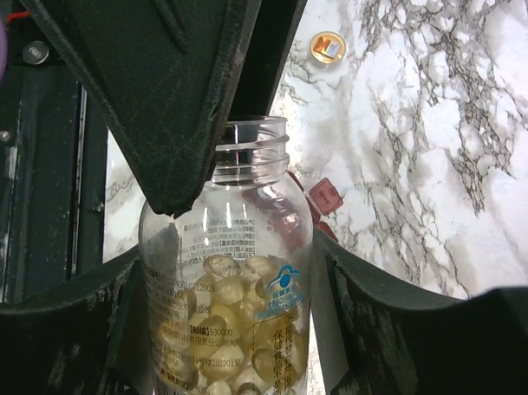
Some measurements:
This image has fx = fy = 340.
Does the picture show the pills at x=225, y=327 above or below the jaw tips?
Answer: The pills at x=225, y=327 appears below the jaw tips in the picture.
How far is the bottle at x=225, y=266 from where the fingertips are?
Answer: The distance separating the bottle at x=225, y=266 from the fingertips is 5.5 cm.
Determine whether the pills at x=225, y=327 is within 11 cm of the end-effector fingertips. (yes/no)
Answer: yes
